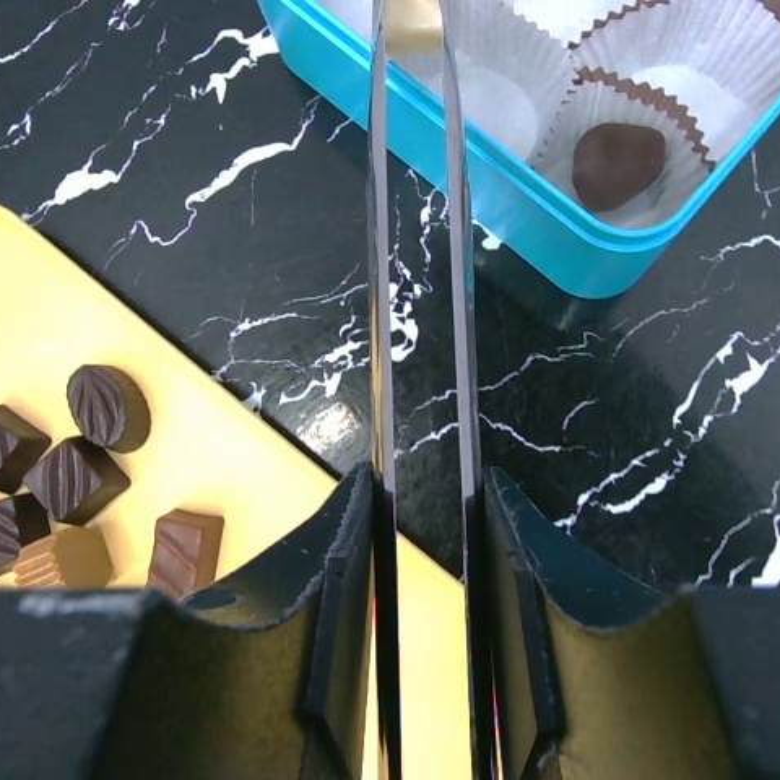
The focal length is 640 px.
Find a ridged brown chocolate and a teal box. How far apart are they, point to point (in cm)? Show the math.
Ridged brown chocolate: pixel (75, 480), depth ≈ 22.7 cm
Teal box: pixel (590, 259), depth ≈ 20.5 cm
Offset across the image ≈ 19.4 cm
Depth offset = 22.7 - 20.5 = 2.2 cm
Distance = √(offset across the image² + depth offset²) = √(19.4² + 2.2²) = 19.5 cm
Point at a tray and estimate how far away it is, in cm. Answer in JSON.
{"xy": [5, 316], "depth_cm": 25.1}
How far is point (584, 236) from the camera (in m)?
0.194
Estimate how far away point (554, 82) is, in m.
0.228
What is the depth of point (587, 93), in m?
0.225
